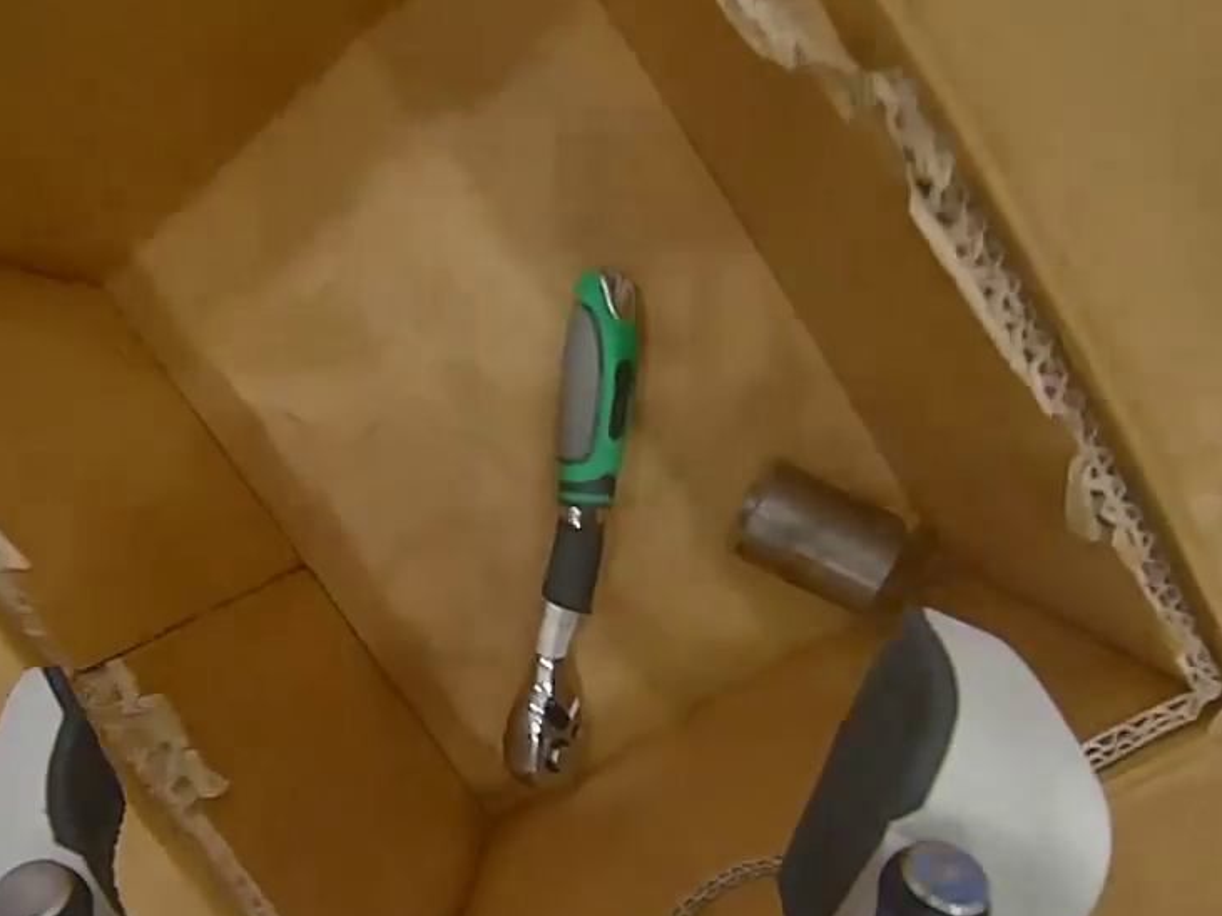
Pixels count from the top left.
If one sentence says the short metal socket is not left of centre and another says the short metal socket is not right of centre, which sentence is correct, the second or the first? the first
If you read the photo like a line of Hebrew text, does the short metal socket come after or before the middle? before
